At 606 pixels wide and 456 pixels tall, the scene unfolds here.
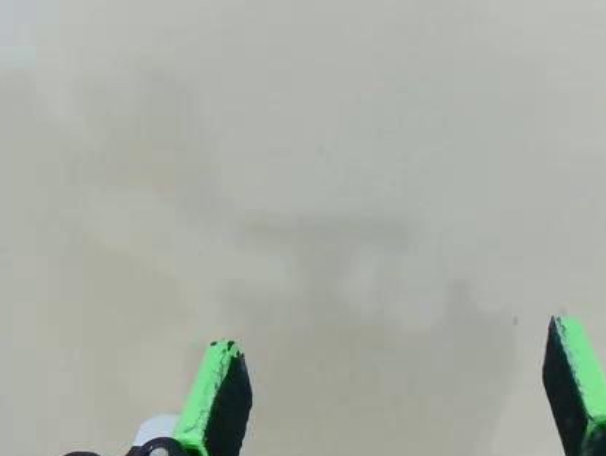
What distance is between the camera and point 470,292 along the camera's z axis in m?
0.247

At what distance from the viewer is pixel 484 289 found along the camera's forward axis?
247mm

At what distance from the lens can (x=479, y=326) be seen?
0.246m

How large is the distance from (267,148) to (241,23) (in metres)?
0.069

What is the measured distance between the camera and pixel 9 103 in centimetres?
25.5

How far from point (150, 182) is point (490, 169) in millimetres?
170

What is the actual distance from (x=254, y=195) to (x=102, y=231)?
79 millimetres

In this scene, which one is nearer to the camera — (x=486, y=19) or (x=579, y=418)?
(x=579, y=418)

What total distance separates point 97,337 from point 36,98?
13.1 centimetres

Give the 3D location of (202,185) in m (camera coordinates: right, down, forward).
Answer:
(-0.049, -0.021, 0.251)

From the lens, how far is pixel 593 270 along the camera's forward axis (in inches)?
9.74

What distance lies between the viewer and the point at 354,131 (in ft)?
0.829

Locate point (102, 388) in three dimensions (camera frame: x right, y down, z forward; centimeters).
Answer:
(-10.2, 8.1, 24.4)

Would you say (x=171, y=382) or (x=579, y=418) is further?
(x=171, y=382)

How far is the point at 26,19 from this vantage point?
0.848 feet

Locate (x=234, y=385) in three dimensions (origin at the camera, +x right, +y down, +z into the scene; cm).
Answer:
(-1.7, 3.7, 12.1)

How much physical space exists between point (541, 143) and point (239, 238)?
0.162 metres

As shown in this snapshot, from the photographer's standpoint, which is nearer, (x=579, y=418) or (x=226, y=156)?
(x=579, y=418)

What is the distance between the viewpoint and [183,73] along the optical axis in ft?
0.837

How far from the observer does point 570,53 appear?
0.256m

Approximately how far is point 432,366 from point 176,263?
134 millimetres
